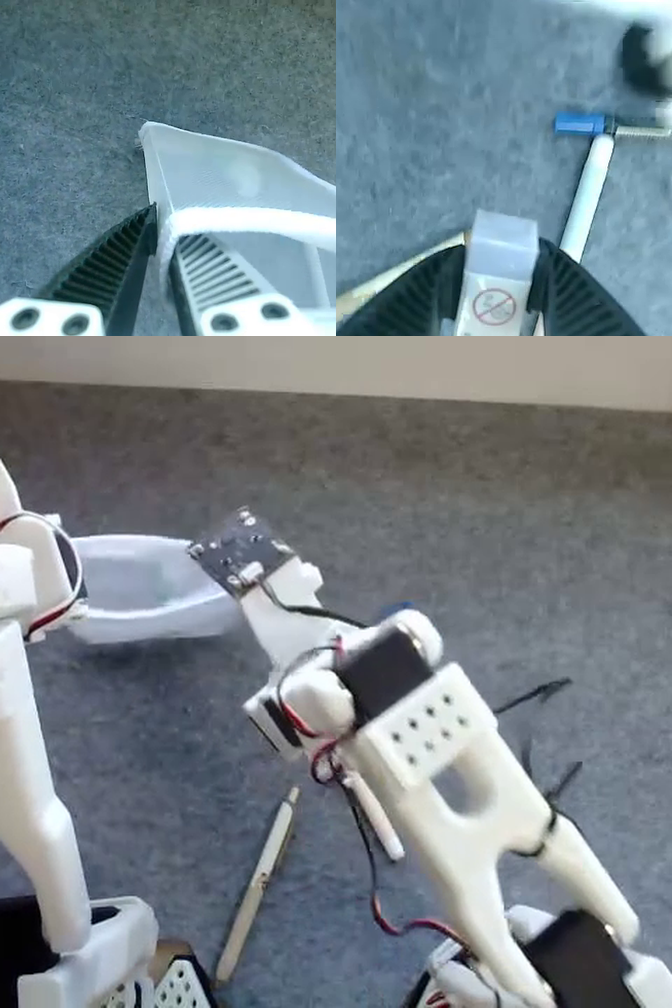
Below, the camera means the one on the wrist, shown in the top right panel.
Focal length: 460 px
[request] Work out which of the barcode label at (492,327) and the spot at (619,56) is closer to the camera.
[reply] The barcode label at (492,327).
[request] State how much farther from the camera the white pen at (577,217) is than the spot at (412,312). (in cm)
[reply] Roughly 14.0 cm.
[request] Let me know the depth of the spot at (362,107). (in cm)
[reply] Roughly 24.7 cm.
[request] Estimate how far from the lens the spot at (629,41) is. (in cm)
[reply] Roughly 24.2 cm.
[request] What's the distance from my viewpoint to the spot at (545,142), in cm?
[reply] Roughly 24.5 cm.
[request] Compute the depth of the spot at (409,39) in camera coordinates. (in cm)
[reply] Roughly 24.5 cm.
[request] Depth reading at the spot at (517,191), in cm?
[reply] Roughly 24.6 cm.
